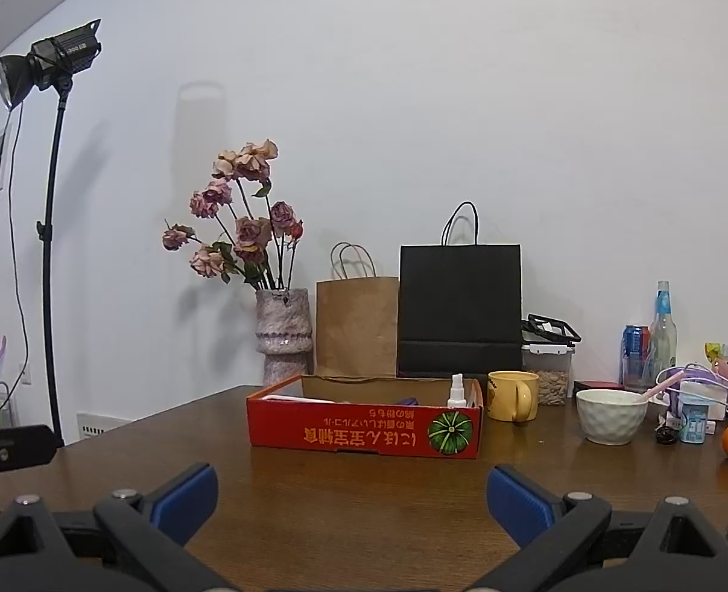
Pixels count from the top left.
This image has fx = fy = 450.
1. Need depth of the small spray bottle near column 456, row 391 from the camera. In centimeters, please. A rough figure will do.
About 63 centimeters
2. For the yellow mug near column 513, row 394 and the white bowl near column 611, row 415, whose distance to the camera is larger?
The yellow mug
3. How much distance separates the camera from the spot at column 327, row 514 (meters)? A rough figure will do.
About 0.40 meters
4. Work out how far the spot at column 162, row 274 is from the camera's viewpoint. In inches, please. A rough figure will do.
About 49 inches
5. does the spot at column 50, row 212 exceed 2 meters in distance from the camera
Nope
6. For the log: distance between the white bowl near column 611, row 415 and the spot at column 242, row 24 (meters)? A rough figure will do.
About 1.41 meters
